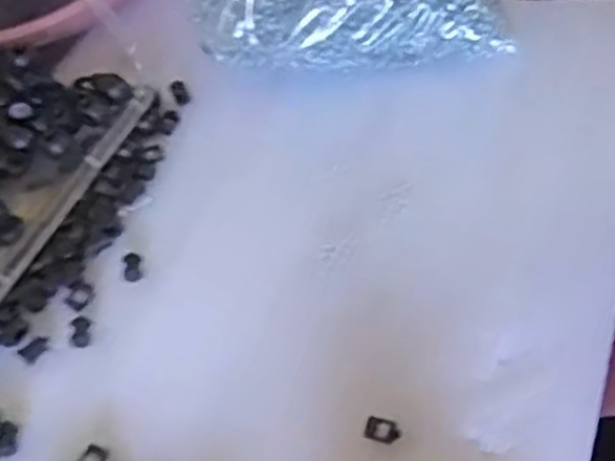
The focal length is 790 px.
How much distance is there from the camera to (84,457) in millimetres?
357

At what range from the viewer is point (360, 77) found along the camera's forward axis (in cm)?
45.4

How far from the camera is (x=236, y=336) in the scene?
1.197 feet

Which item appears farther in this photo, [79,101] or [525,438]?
[79,101]

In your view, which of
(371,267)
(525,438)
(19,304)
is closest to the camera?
(525,438)

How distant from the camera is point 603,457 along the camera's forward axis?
0.483 meters

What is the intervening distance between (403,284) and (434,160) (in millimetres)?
77

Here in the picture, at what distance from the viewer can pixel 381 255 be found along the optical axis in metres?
0.381

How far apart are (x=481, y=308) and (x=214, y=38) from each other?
0.220 m

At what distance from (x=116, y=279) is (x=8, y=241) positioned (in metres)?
0.067

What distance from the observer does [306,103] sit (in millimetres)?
452

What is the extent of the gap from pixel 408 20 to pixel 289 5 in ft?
0.218

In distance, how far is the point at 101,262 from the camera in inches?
16.76

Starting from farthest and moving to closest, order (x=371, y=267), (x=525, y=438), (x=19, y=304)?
1. (x=19, y=304)
2. (x=371, y=267)
3. (x=525, y=438)

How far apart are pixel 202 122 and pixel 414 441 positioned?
0.760 feet

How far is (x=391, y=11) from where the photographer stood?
0.439 metres

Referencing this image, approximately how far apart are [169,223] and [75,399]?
0.325 ft

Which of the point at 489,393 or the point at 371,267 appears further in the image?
the point at 371,267

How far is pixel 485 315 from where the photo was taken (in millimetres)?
355

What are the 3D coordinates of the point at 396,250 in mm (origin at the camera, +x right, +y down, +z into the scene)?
(44, 10, 382)

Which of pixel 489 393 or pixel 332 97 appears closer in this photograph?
pixel 489 393

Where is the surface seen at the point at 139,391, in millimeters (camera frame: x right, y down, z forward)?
(-71, 71, 367)

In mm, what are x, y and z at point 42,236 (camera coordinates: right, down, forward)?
(-131, 3, 434)
